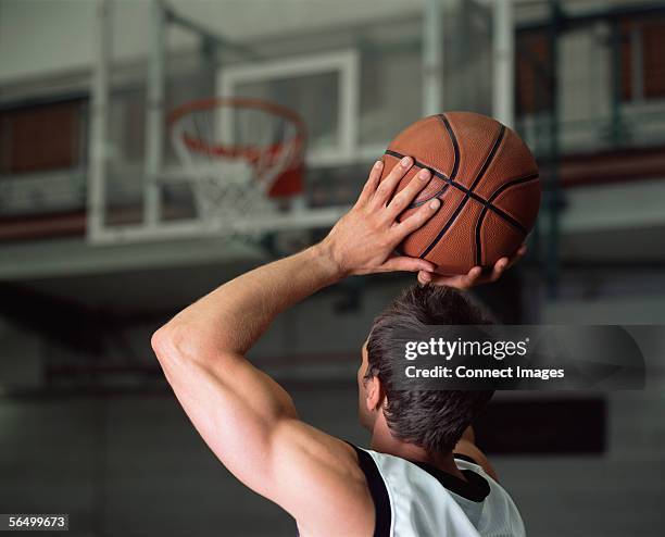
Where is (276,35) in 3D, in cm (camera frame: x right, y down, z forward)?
(-35, -147, 607)

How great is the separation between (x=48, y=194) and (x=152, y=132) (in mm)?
2313

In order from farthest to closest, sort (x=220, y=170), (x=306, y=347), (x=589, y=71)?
1. (x=306, y=347)
2. (x=589, y=71)
3. (x=220, y=170)

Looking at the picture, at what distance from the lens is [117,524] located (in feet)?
25.6

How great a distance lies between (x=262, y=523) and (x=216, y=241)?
105 inches

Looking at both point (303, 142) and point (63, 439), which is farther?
point (63, 439)

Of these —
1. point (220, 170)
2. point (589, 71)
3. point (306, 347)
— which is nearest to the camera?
point (220, 170)

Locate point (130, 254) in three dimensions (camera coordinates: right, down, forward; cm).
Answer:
(-127, -9, 605)

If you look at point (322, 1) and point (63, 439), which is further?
point (63, 439)

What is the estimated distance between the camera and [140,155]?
5.66 meters

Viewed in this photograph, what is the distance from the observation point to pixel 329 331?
7355mm

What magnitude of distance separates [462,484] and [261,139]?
12.4 ft

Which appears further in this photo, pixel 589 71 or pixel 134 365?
pixel 134 365

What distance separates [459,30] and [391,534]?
13.1 feet

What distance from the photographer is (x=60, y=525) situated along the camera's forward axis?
26.0ft

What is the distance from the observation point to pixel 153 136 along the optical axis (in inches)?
201

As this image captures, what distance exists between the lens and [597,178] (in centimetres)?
496

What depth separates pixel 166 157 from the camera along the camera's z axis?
5.64m

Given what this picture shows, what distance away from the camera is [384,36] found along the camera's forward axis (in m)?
5.65

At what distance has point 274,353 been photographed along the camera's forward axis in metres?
7.44

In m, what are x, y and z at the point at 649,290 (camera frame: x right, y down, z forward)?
(2.03, 0.14, 6.15)

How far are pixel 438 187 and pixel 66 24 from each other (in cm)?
638

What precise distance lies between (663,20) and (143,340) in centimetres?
467
